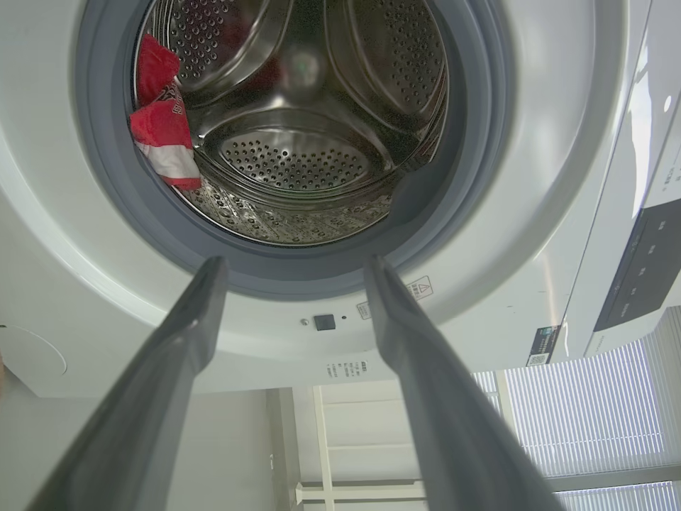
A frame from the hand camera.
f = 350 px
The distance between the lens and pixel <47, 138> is 26.9 cm.
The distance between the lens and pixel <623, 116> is 26.8 cm.
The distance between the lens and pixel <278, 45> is 56.7 cm.
